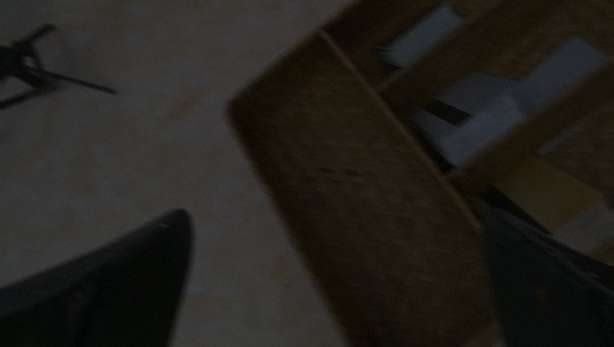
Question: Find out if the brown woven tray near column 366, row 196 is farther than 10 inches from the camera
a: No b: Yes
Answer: b

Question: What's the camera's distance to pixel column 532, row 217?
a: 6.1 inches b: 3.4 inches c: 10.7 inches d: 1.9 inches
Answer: c

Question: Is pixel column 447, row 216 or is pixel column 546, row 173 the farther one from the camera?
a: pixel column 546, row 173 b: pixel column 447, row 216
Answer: b

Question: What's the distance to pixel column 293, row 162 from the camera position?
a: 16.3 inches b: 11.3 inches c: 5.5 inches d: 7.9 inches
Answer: a

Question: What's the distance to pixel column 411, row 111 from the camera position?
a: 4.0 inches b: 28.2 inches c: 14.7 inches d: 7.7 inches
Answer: c

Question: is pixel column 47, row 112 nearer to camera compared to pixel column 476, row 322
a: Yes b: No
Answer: b

